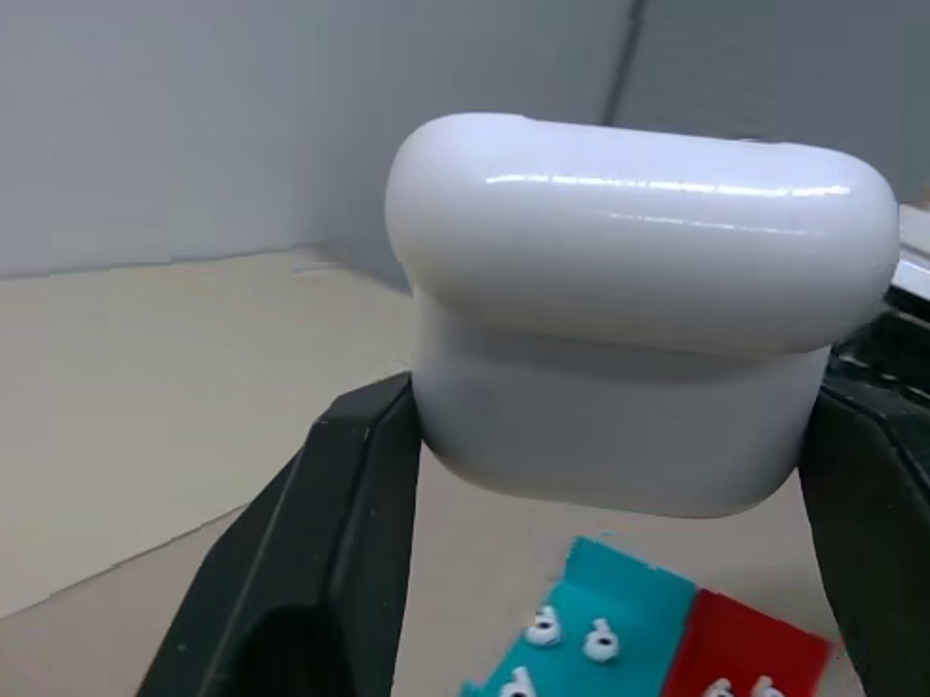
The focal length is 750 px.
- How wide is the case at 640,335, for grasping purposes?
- The case at 640,335 has a width of 4.6 cm.
